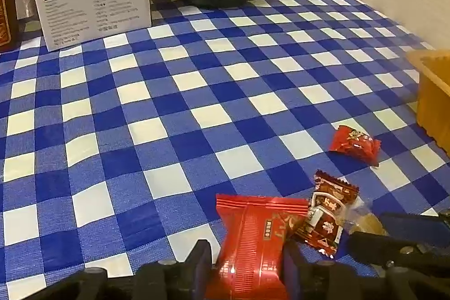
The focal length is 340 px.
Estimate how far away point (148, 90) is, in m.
0.29
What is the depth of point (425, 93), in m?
0.28
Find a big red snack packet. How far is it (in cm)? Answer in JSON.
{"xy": [254, 249], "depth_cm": 14.6}
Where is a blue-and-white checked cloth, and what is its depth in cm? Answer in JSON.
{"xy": [122, 133], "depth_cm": 25.3}
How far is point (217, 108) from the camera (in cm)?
28.6
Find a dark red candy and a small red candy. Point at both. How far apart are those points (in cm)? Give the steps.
Dark red candy: pixel (327, 213), depth ≈ 20.9 cm
Small red candy: pixel (355, 142), depth ≈ 25.5 cm
Gap in the image plane ≈ 5.9 cm
Depth gap = 25.5 - 20.9 = 4.6 cm
Straight-line distance = sqrt(gap in the image plane^2 + depth gap^2) = sqrt(5.9^2 + 4.6^2) = 7.5 cm
